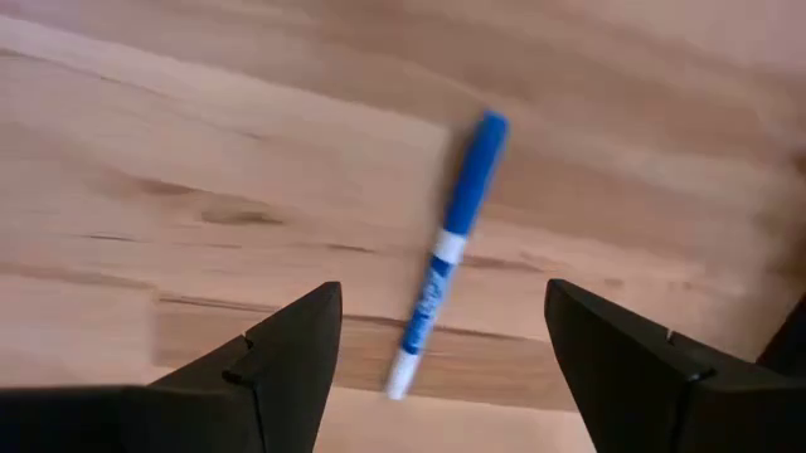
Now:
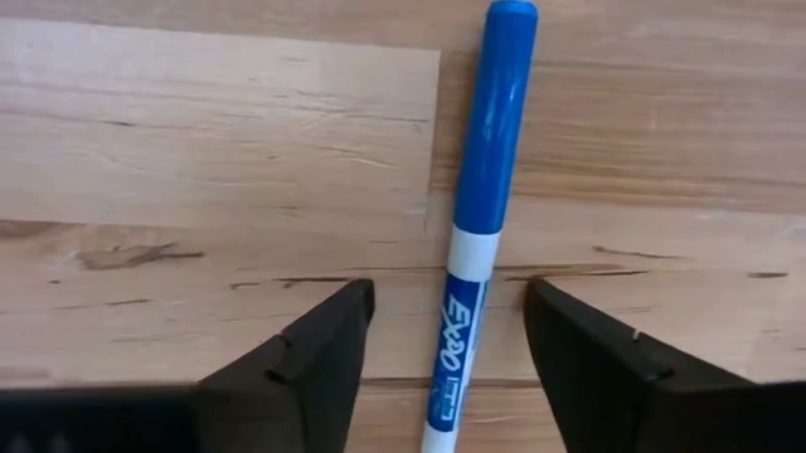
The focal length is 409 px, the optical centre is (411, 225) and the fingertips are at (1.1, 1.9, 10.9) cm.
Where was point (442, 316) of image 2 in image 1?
[421, 277]
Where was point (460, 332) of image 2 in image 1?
[436, 292]
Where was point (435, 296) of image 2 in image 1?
[418, 265]
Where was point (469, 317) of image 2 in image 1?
[442, 284]
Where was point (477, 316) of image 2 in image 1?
[447, 284]
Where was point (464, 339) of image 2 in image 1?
[437, 296]
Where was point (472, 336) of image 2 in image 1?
[443, 296]
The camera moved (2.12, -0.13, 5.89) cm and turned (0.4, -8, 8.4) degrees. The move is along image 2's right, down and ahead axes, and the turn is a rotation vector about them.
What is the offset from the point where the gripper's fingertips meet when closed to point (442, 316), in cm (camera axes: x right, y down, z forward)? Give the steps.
In image 1: (421, 277)
Lens distortion: small
With the camera's turn undone = (421, 277) rotated by (-0.4, 8, -8.4) degrees = (486, 274)
Shift in x = 486 − 442 = 44 px
Pixels from centre = 486 − 411 = 75 px
Depth = (focal length × move right − pixels from centre × move ahead) ÷ shift = (409 × 2.12 − 75 × 5.89) ÷ 44 = (867.08 − 441.75) ÷ 44 = 425.33 ÷ 44 = 9.7 cm
Right of the camera = (x − centre x) × depth ÷ focal length = (442 − 411) × 9.7 ÷ 409 = 0.7 cm
Down from the camera = (y − centre y) × depth ÷ focal length = (316 − 225) × 9.7 ÷ 409 = 2.2 cm
Offset = (right, down, depth) − fingertips = (0.7, 2.2, 9.7) − (1.1, 1.9, 10.9) = (-0.4, 0.3, -1.2) cm
Would closing now pinch that exact spot? yes
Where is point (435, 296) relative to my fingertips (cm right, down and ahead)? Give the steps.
In image 1: (418, 265)
Lens distortion: small
With the camera's turn undone = (418, 265) rotated by (-0.4, 8, -8.4) degrees = (482, 263)
Shift in x = 482 − 435 = 47 px
Pixels from centre = 482 − 411 = 71 px
Depth = (focal length × move right − pixels from centre × move ahead) ÷ shift = (409 × 2.12 − 71 × 5.89) ÷ 47 = (867.08 − 418.19) ÷ 47 = 448.89 ÷ 47 = 9.6 cm
Right of the camera = (x − centre x) × depth ÷ focal length = (435 − 411) × 9.6 ÷ 409 = 0.6 cm
Down from the camera = (y − centre y) × depth ÷ focal length = (296 − 225) × 9.6 ÷ 409 = 1.7 cm
Offset = (right, down, depth) − fingertips = (0.6, 1.7, 9.6) − (1.1, 1.9, 10.9) = (-0.5, -0.2, -1.3) cm
Would closing now pinch that exact spot? yes
